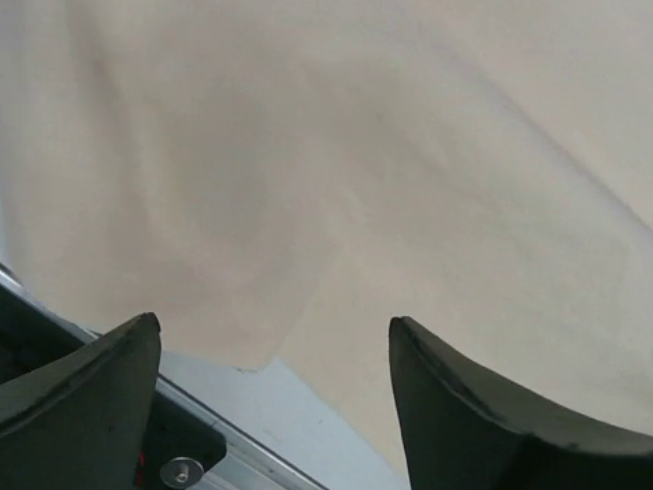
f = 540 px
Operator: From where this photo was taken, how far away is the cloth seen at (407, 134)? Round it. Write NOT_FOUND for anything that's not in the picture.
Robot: The cloth seen at (407, 134) sits about 30 centimeters away.
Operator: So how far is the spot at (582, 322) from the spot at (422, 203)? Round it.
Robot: Just about 15 centimeters.
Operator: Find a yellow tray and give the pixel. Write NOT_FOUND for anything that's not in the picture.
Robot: NOT_FOUND
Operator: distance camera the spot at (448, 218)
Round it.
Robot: The spot at (448, 218) sits about 32 centimeters away.
